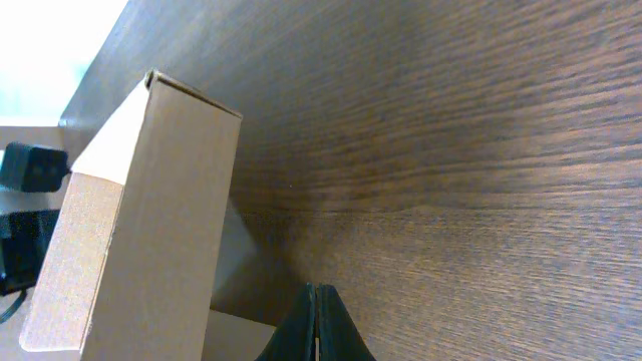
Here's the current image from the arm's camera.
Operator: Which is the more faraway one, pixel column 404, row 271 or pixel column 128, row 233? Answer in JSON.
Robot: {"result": "pixel column 404, row 271"}
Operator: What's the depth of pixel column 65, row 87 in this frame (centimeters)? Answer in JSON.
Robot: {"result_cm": 59.3}
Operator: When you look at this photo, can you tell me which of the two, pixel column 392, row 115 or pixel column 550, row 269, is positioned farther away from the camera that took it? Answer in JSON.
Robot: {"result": "pixel column 392, row 115"}
